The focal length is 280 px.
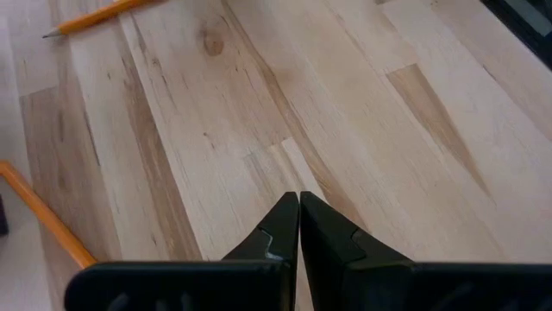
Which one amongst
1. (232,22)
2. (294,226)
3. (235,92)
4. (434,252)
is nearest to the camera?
(294,226)

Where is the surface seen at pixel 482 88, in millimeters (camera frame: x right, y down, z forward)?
(168, -57, 228)

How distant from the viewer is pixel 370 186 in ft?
0.64

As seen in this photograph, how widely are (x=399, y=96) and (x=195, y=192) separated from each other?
6.80 inches

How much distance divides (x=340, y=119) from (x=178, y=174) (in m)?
0.12

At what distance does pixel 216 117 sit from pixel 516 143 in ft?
0.75

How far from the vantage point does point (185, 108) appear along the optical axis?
21.3 centimetres

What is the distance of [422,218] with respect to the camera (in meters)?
0.19

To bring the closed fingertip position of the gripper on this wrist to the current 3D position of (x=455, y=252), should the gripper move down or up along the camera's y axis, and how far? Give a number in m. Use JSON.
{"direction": "down", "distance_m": 0.042}

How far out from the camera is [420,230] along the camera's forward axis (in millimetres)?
184

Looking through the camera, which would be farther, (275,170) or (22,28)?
(22,28)

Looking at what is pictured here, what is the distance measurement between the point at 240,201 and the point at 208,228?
27 mm

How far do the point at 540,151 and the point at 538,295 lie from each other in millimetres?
238

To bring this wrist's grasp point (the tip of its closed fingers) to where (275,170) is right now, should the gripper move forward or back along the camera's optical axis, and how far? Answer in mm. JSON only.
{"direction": "forward", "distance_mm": 87}

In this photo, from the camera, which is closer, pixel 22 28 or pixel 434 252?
pixel 434 252

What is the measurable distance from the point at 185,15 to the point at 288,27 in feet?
0.30

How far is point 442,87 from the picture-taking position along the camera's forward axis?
22.7 centimetres

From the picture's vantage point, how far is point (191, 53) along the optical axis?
23.3 centimetres

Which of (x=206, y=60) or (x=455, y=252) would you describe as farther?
(x=206, y=60)

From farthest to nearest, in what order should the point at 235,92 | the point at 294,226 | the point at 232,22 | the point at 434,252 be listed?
the point at 232,22
the point at 235,92
the point at 434,252
the point at 294,226

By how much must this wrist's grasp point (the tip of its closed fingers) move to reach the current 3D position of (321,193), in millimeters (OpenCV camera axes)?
(20, 5, 82)

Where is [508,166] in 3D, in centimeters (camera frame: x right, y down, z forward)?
(16.9, 0.6, 20.3)

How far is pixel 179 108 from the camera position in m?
0.21

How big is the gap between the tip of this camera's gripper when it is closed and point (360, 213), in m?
0.09

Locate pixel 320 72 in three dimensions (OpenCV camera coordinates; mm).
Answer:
(35, -69, 229)

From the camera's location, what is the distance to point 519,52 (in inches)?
9.57

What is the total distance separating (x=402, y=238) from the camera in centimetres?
18.2
